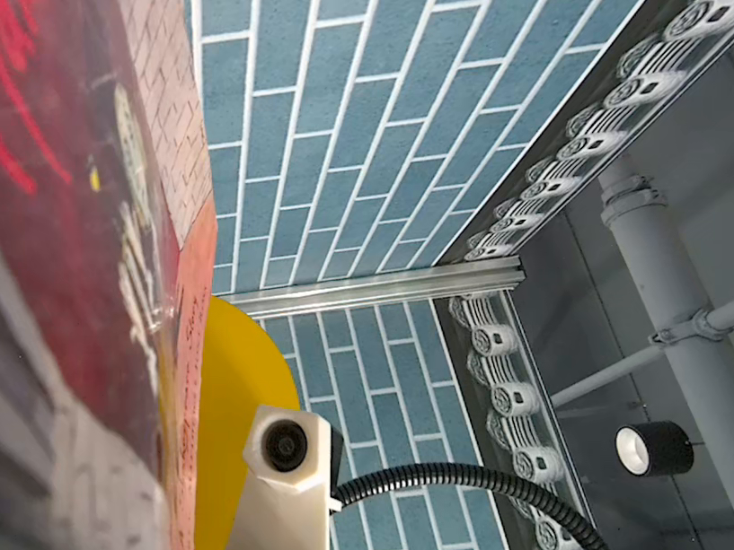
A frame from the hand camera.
Pixel (707,23) lies at roughly 580 millimeters from the camera.
The depth at pixel (269,135) is 527 millimeters.
A straight line from pixel (278,64) to pixel (363,12) would be 66 millimeters long.
From where the picture was taken, pixel (363,12) is about 439 millimeters away.
Of pixel (427,231) and pixel (620,125), nearest the camera position is pixel (620,125).
Straight-line distance, pixel (707,23) to pixel (292,211): 352 millimeters.
